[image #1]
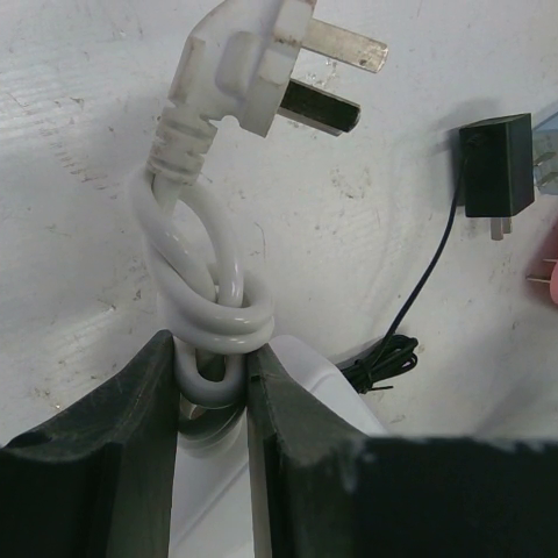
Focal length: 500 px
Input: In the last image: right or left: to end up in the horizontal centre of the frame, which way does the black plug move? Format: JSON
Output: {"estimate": "left"}
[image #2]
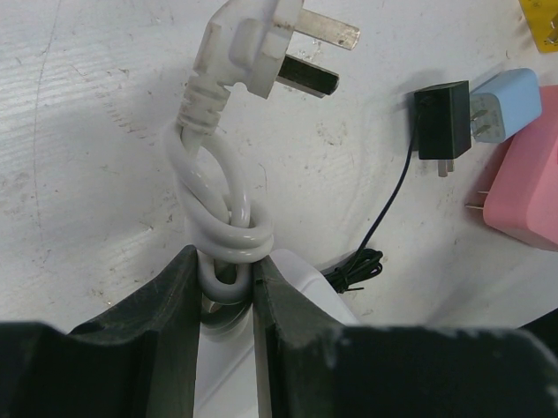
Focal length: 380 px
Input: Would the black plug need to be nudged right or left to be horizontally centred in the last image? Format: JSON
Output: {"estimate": "left"}
